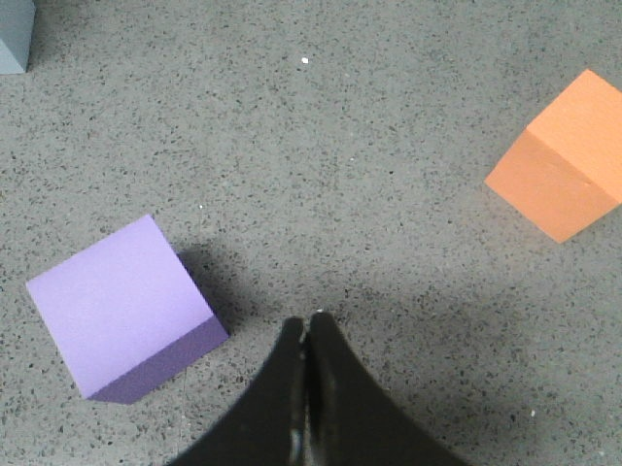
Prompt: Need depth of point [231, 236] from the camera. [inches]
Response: about 11.4 in

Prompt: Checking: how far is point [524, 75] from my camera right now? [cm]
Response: about 34.5 cm

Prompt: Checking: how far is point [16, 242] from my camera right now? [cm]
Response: about 28.2 cm

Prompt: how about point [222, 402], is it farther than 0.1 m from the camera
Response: yes

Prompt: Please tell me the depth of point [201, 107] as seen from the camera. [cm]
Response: about 32.3 cm

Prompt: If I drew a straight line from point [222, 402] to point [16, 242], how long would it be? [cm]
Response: about 15.3 cm

